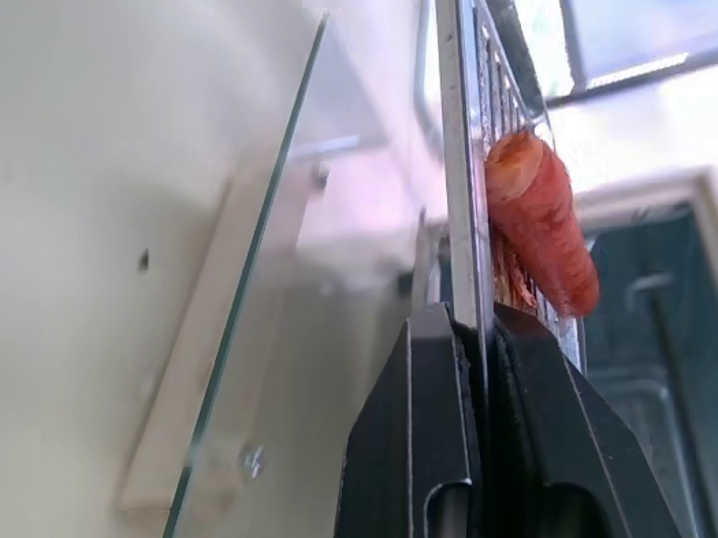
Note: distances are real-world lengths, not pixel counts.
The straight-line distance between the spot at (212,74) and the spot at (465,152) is 161 mm.
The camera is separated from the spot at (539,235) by 124 mm.
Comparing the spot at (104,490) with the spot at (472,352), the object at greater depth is the spot at (104,490).
